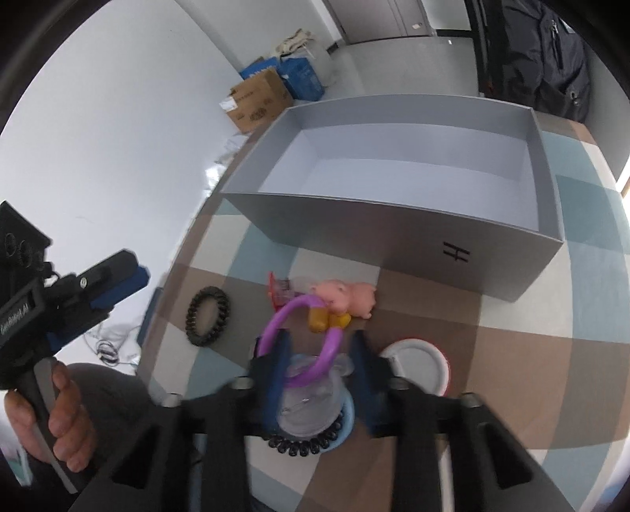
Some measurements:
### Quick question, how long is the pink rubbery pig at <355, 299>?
3.4 centimeters

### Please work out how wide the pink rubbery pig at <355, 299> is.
1.7 centimeters

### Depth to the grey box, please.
14.6 centimeters

